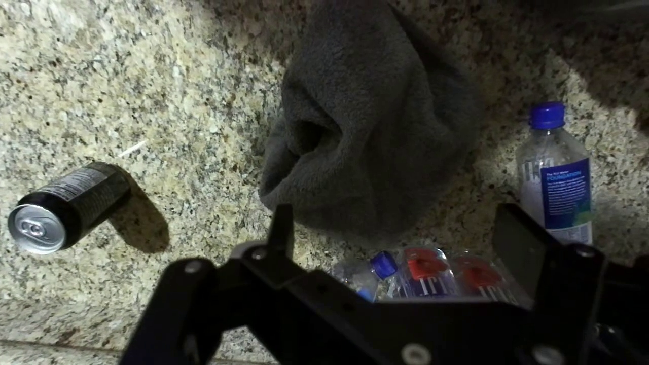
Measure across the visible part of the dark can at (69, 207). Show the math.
True span ≈ 6.5 cm
Edges: (55, 180), (84, 236)
Span in the image = √((84 − 55)² + (236 − 180)²) = 63 px
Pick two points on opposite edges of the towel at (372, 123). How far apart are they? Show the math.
True span ≈ 24.5 cm
Edges: (327, 234), (414, 23)
Span in the image = √((414 − 327)² + (234 − 23)²) = 228 px
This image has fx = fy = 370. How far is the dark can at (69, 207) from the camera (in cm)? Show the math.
Distance from the camera = focal length × true span / span in the image = 370 × 6.5 / 63 = 38.2 cm
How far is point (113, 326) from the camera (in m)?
0.507
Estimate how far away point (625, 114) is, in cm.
42.8
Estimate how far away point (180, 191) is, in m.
0.473
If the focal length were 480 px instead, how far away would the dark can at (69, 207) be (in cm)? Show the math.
Distance from the camera = focal length × true span / span in the image = 480 × 6.5 / 63 = 49.5 cm
